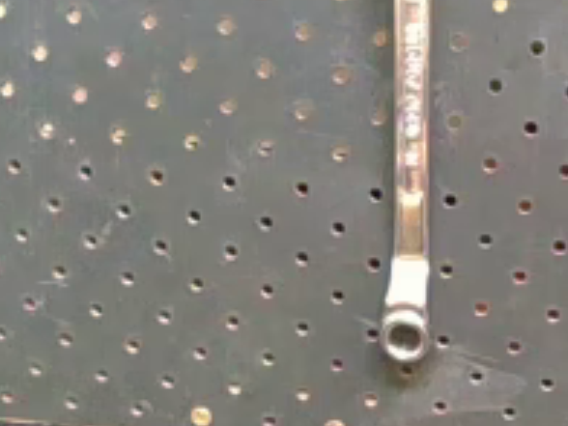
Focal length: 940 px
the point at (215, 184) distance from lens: 34.8 centimetres.
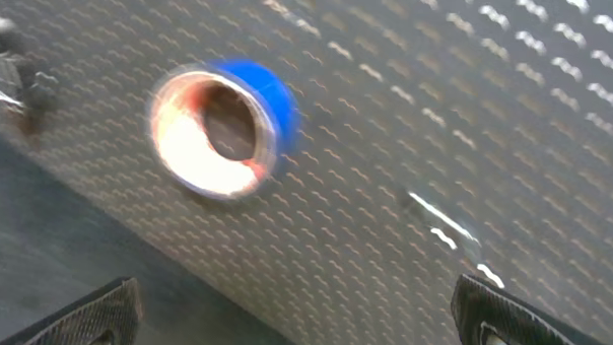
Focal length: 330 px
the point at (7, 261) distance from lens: 29.6 centimetres.
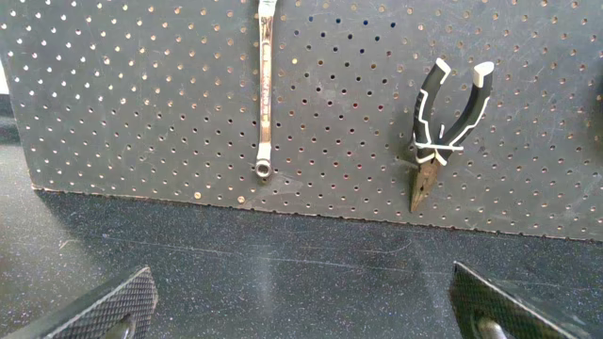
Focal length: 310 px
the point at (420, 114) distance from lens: 27.0 centimetres.
